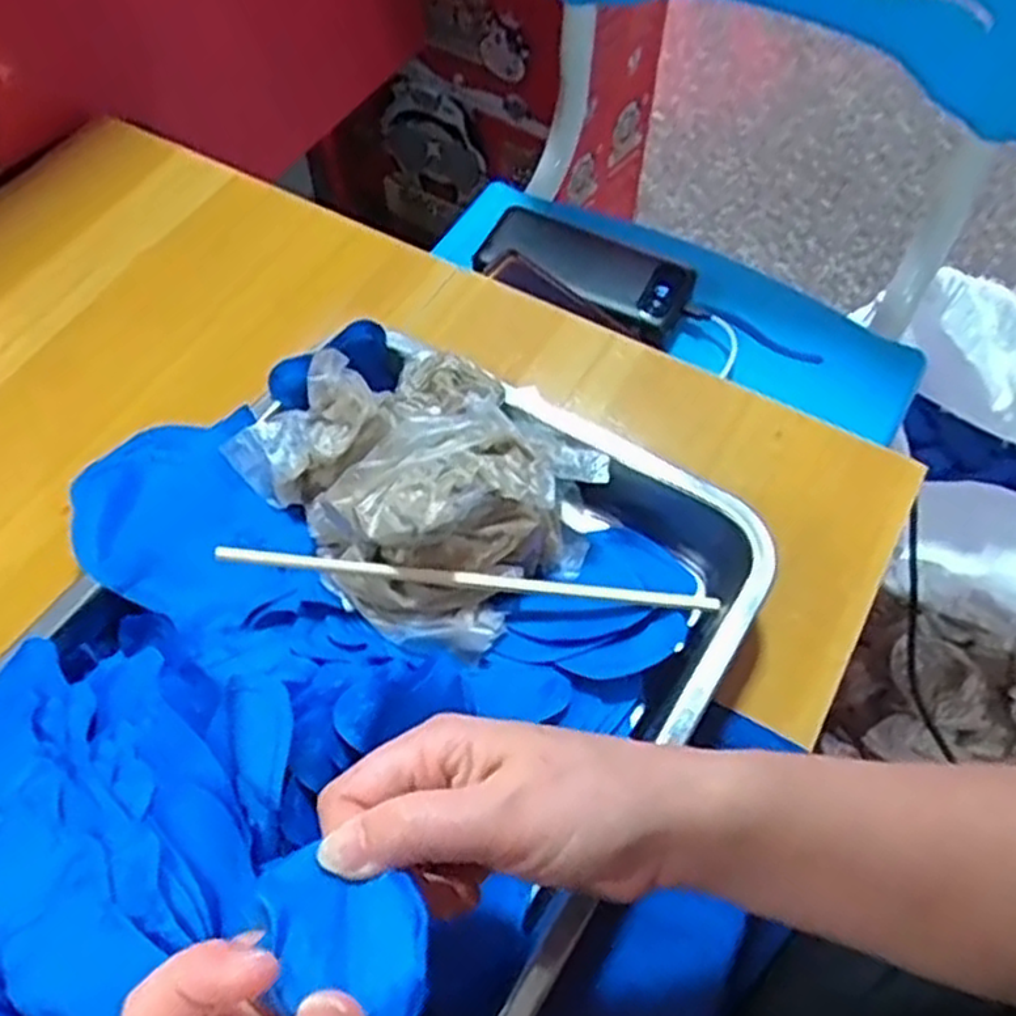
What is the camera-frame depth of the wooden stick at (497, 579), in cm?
40.1
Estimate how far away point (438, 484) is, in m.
0.41
